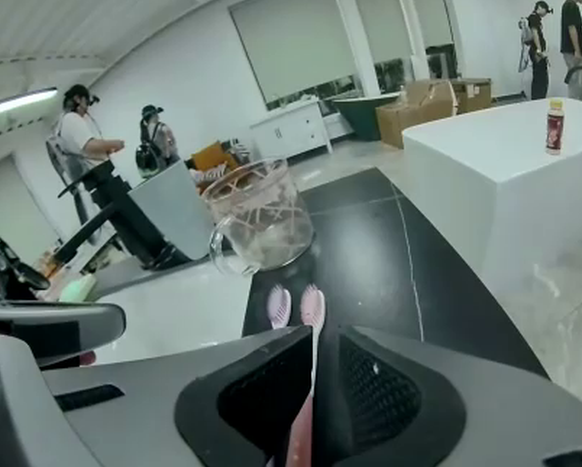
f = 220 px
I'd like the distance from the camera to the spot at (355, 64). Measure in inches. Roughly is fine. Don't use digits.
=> one hundred six inches
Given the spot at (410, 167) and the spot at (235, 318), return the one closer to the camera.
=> the spot at (235, 318)
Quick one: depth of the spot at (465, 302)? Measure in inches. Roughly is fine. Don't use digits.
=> four inches
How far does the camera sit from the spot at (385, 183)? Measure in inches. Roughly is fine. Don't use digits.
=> eleven inches
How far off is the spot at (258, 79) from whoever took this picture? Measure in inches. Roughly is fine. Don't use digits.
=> one hundred thirteen inches
